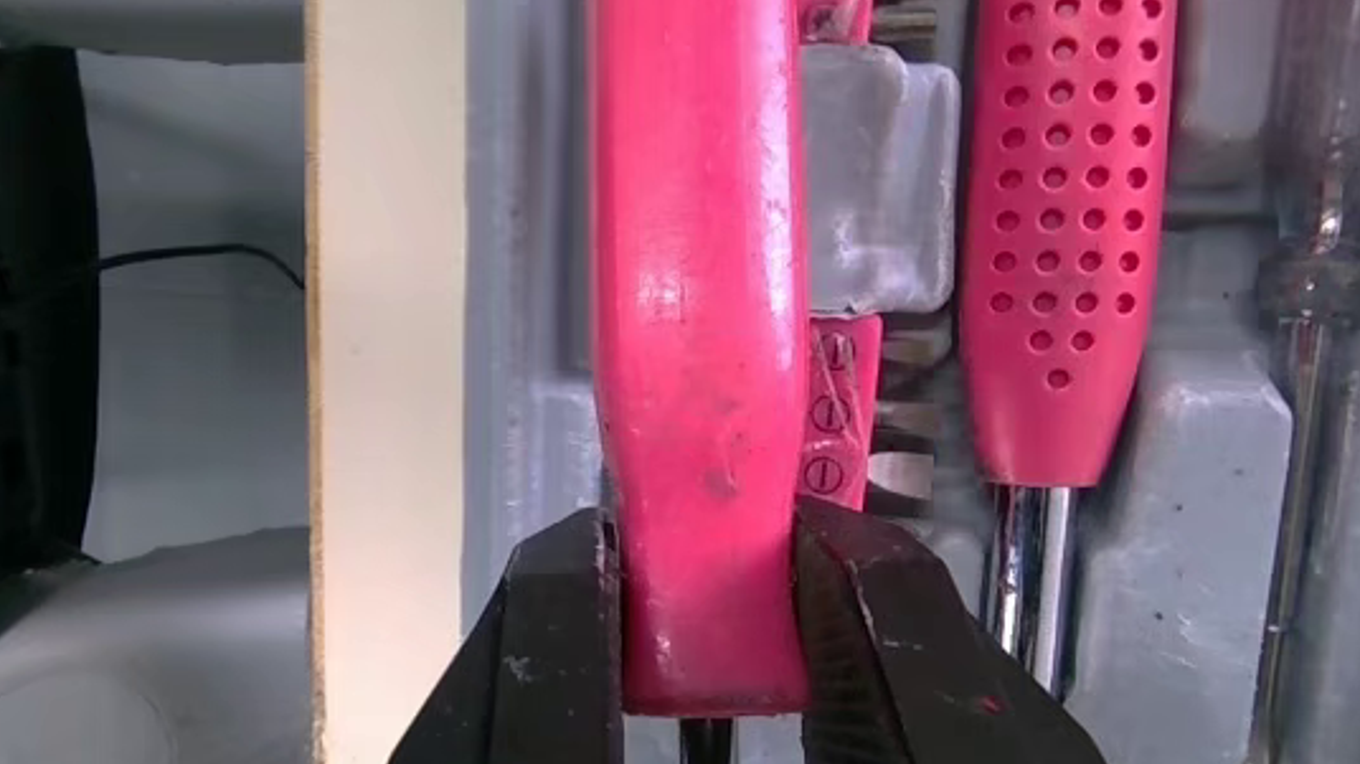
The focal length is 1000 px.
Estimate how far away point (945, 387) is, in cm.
12.5
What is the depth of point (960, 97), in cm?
12.0
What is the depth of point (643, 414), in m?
0.086
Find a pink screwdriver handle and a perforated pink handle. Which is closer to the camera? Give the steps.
Pink screwdriver handle: pixel (693, 275), depth: about 8.5 cm
Perforated pink handle: pixel (1069, 148), depth: about 11.1 cm
Compare the depths: 8.5 < 11.1
Answer: pink screwdriver handle
